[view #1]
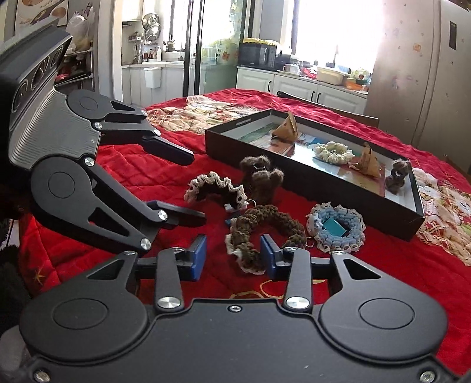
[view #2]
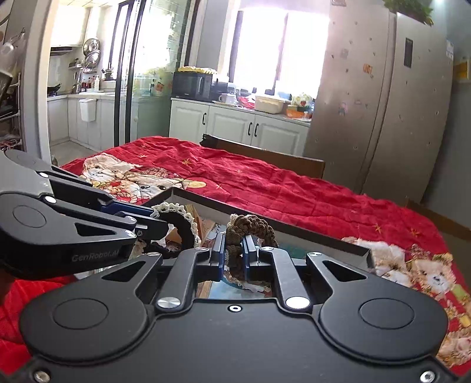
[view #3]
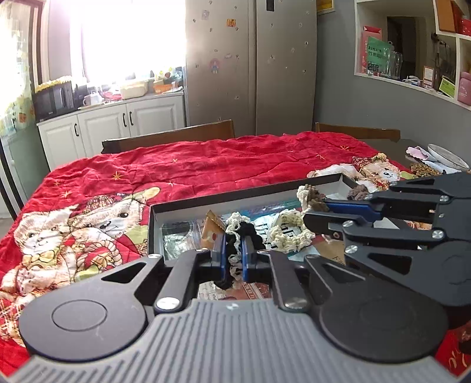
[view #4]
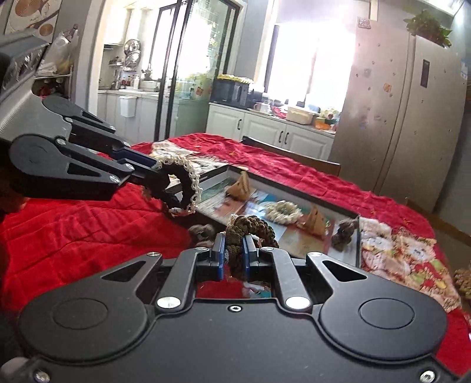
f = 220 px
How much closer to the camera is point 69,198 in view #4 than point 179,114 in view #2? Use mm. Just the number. 1942
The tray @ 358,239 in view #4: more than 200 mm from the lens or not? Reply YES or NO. YES
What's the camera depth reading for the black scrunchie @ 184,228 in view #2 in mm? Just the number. 192
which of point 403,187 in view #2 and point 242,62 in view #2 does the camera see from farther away point 242,62 in view #2
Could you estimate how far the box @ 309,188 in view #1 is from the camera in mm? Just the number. 257
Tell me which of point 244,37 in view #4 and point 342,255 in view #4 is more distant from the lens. point 244,37 in view #4
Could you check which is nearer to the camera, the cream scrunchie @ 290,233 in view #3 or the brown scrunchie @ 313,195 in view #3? brown scrunchie
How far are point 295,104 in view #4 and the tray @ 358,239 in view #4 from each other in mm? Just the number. 2180
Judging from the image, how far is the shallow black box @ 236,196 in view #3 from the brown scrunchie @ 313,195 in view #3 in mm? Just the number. 146
